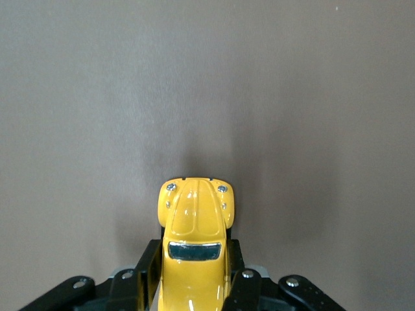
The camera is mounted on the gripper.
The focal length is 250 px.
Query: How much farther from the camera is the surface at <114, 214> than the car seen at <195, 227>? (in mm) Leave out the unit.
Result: 27
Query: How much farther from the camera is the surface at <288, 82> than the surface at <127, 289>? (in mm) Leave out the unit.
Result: 57
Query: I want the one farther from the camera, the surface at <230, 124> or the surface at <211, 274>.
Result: surface at <230, 124>
